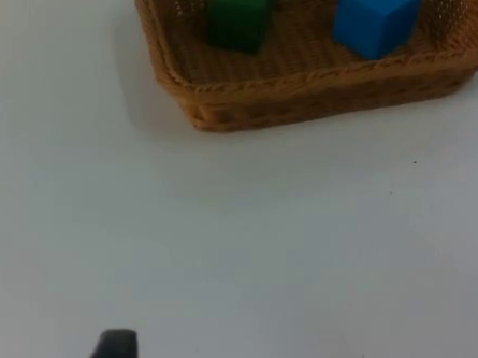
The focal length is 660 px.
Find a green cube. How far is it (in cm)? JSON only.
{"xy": [240, 8], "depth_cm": 56.4}
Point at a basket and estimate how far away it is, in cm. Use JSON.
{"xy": [177, 83], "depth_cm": 49.6}
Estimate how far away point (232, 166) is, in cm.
52.9
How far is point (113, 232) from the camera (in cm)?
49.3
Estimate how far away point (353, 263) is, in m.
0.465
